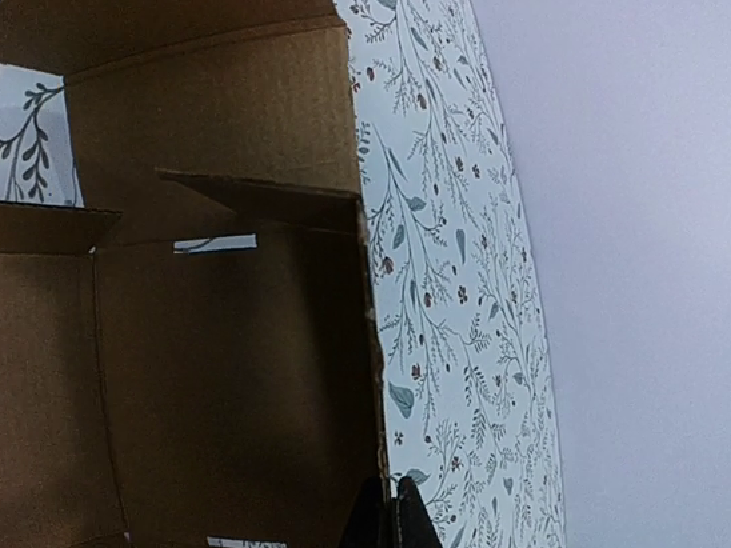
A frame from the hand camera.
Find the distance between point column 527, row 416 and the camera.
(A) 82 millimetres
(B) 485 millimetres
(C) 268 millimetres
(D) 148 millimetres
(B) 485 millimetres
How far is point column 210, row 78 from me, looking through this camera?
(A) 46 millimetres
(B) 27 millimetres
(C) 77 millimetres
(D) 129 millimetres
(D) 129 millimetres
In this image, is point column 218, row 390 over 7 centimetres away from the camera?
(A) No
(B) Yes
(B) Yes
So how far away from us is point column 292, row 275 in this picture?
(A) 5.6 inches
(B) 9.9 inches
(A) 5.6 inches
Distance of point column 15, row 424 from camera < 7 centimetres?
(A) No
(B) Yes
(A) No
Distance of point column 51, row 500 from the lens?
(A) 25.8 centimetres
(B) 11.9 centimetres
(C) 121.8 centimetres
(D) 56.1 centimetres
(B) 11.9 centimetres
